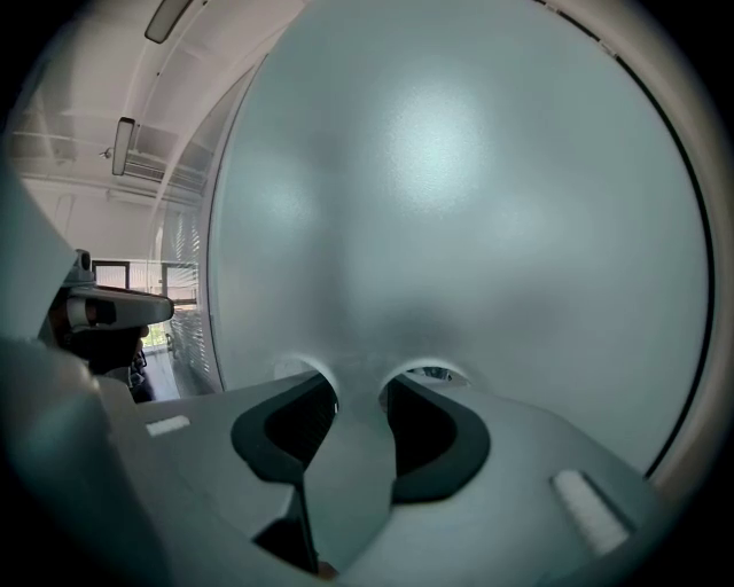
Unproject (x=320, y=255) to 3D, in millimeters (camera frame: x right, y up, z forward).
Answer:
(-68, 50, 253)

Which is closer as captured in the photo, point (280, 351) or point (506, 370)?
point (506, 370)

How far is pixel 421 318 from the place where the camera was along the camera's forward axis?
204mm

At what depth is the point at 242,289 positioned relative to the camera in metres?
0.33

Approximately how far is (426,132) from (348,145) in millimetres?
127

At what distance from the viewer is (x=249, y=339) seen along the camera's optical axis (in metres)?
0.32

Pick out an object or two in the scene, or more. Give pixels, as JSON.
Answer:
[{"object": "frosted glass door", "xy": [459, 194]}]

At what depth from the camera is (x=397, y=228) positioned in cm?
21.6

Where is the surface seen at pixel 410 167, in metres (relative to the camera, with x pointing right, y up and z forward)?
(0.060, 0.165, 0.204)

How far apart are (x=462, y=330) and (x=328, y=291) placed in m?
0.18

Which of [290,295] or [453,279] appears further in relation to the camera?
[290,295]

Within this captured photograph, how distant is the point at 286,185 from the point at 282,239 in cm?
10.3

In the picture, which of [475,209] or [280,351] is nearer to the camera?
[475,209]

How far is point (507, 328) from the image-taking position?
0.17m

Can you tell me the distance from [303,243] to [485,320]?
0.28 meters

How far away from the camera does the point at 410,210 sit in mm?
208

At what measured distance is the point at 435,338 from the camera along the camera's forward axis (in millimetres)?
192

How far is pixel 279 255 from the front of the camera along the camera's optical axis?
28.3 centimetres
